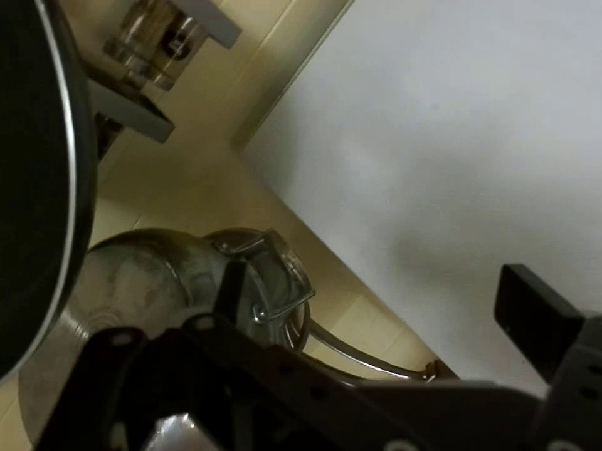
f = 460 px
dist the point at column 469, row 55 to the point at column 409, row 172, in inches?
roughly 5.2 inches
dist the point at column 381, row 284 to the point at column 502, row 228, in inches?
roughly 5.1 inches
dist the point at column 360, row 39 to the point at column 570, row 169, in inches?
roughly 10.8 inches
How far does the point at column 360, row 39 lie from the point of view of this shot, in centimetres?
It's 54.7 centimetres away.
